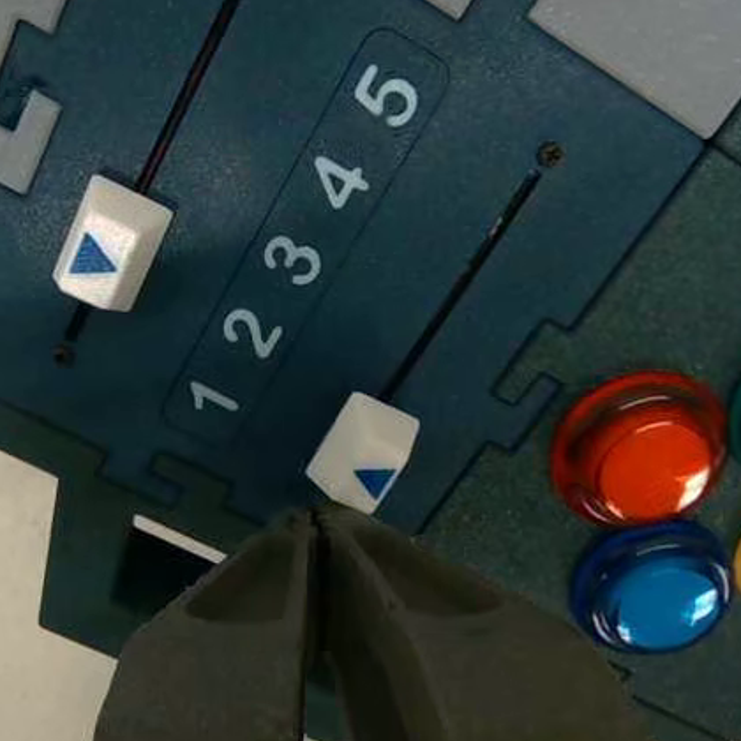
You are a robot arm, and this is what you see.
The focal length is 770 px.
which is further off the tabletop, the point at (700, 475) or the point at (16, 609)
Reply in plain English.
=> It's the point at (700, 475).
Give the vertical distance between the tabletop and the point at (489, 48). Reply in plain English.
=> It's 8.7 centimeters up.
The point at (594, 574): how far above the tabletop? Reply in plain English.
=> Its height is 9.1 centimeters.
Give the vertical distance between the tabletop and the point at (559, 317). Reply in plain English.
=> It's 8.8 centimeters up.
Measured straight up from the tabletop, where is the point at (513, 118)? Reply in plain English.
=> Its height is 8.7 centimeters.
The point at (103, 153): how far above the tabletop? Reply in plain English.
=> It's 8.8 centimeters up.
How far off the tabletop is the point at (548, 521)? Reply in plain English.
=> It's 8.8 centimeters up.
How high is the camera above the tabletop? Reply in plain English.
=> It's 21.8 centimeters up.
